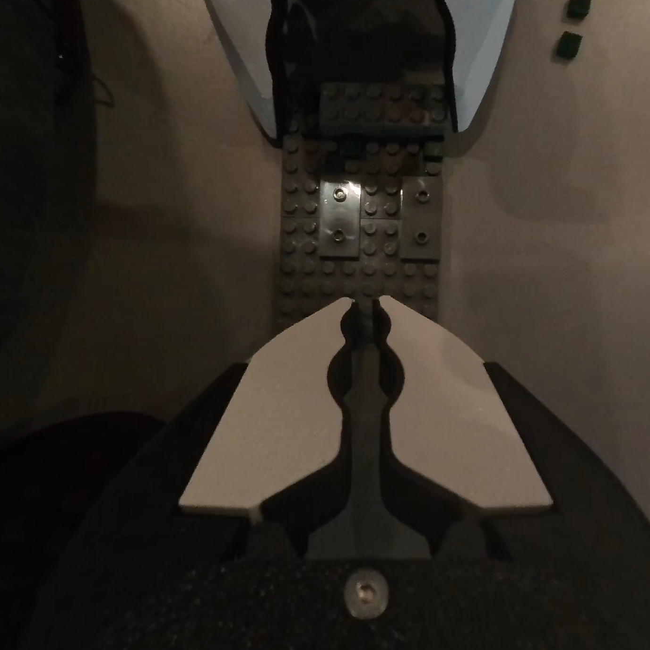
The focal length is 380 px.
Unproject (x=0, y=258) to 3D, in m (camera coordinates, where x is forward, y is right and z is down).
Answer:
(0.140, -0.106, -0.022)

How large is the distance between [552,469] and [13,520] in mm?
174

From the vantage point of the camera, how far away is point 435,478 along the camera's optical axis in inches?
2.59

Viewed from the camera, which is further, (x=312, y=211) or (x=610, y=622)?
(x=312, y=211)

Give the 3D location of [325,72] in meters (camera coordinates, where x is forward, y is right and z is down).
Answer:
(0.163, 0.002, -0.107)

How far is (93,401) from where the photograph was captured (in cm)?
16.7

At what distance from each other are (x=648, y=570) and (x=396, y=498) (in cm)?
4.0

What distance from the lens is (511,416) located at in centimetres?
7.6

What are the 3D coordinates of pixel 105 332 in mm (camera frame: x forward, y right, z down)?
(168, -88, 3)

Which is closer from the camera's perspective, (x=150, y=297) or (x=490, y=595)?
(x=490, y=595)

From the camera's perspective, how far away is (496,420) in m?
0.08

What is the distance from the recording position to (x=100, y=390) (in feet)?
0.55

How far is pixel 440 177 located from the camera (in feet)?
0.48

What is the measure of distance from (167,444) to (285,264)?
9.2 cm

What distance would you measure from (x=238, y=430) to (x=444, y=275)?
0.11 m

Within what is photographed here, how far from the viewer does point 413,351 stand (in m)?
0.10

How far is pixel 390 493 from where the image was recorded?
0.07 m

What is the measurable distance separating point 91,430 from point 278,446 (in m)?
0.11

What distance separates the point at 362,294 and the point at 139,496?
0.10 meters

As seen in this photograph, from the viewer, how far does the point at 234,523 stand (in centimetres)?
6.3
